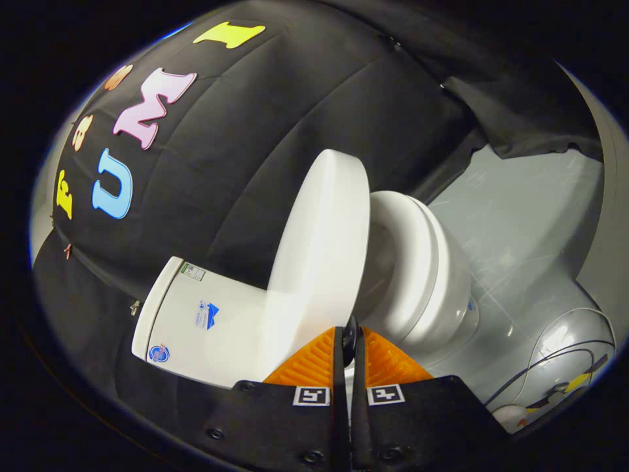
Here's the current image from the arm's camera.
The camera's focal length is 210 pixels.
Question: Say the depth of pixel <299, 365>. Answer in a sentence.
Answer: Its depth is about 93 millimetres.

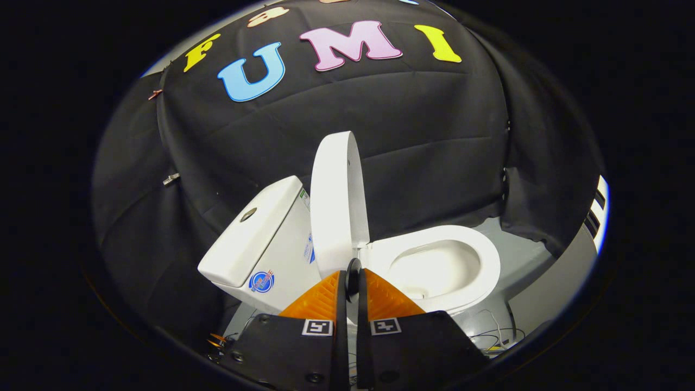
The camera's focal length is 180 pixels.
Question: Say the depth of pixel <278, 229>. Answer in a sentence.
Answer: Its depth is about 346 millimetres.

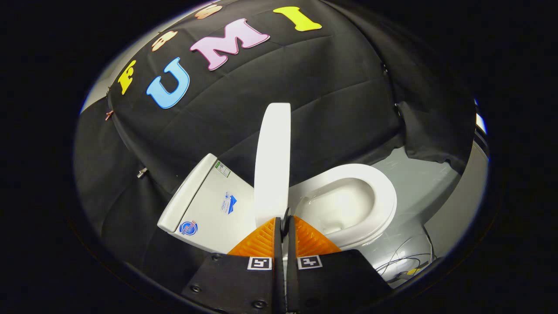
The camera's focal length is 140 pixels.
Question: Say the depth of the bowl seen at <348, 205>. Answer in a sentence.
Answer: Its depth is about 520 millimetres.

